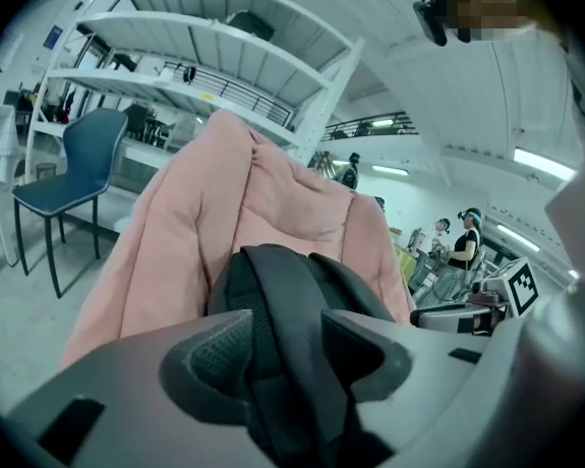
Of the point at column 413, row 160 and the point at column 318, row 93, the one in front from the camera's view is the point at column 318, row 93.
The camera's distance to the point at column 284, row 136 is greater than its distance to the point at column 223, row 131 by 0.512m.
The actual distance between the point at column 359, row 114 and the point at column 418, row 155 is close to 2.785m.
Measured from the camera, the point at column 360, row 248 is 0.473m away.
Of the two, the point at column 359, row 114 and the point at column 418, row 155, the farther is the point at column 359, row 114.
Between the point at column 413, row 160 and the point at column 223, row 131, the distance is 4.576m.
